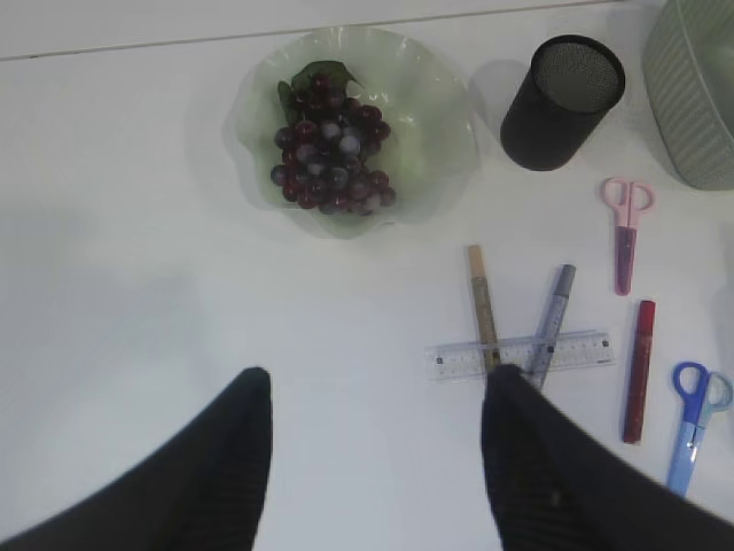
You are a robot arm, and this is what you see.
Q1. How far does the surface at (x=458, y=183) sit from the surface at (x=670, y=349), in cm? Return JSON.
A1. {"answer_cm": 24.6}

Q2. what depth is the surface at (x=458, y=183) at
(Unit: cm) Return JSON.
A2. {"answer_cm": 56.2}

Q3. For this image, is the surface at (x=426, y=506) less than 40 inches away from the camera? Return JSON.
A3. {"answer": true}

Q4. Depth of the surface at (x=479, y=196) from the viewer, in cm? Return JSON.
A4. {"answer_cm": 55.8}

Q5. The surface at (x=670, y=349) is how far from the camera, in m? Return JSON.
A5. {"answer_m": 0.514}

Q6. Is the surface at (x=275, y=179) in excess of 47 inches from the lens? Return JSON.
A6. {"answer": false}

